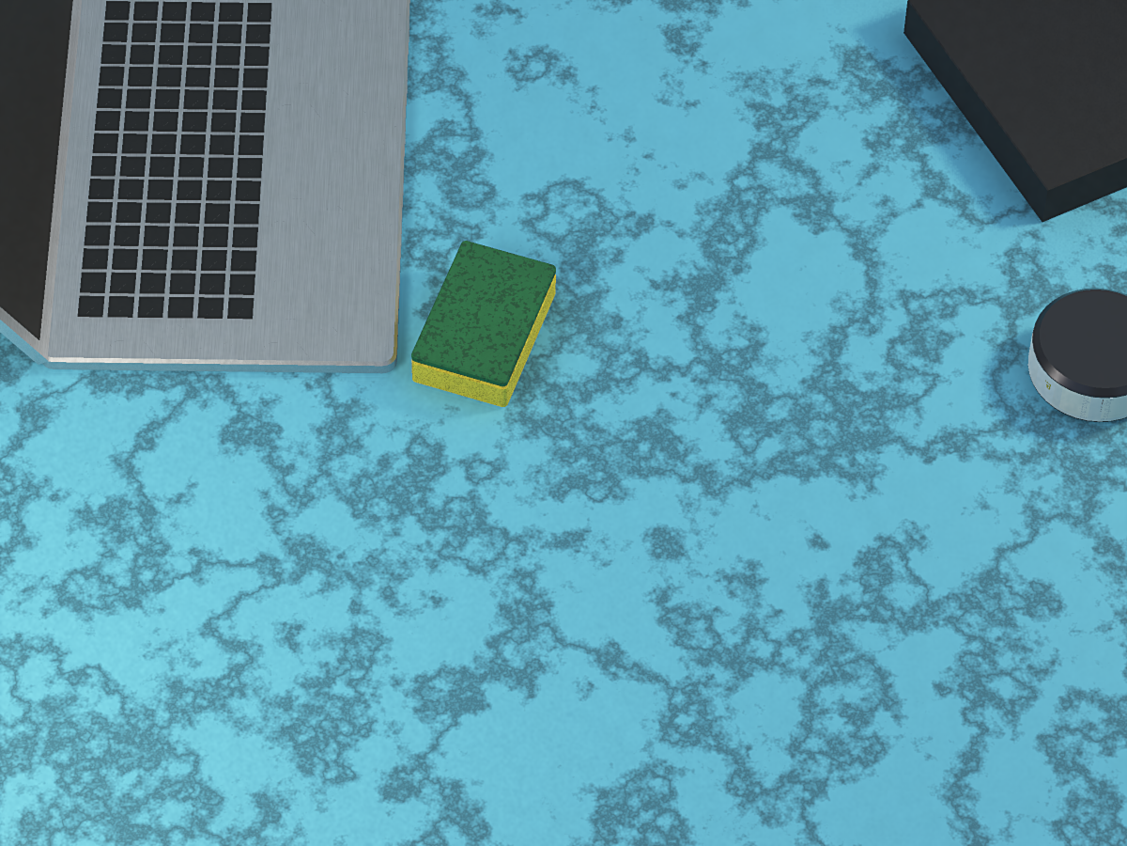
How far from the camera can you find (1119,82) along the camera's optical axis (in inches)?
108.63

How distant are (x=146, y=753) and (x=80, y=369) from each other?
0.940 ft

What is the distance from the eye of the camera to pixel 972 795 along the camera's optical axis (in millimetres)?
2487

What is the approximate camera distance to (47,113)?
8.976 ft

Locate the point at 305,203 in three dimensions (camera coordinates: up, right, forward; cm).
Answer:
(14.2, -16.7, 272.2)

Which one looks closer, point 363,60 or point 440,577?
point 440,577

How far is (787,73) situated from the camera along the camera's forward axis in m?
2.805

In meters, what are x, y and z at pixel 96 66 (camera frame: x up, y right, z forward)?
(0.236, -0.310, 2.787)

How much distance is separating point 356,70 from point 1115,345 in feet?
1.769

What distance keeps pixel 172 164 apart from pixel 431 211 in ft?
0.564

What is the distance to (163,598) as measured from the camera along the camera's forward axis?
2560 mm

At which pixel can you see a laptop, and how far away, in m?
(203, 183), 2.731 m

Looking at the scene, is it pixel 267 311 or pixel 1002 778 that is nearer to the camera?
pixel 1002 778

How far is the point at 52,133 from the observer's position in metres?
2.734

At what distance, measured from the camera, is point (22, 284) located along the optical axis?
264.7 cm

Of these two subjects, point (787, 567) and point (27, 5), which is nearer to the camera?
point (787, 567)

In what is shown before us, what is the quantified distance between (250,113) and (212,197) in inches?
2.91

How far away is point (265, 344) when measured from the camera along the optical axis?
265.7 centimetres
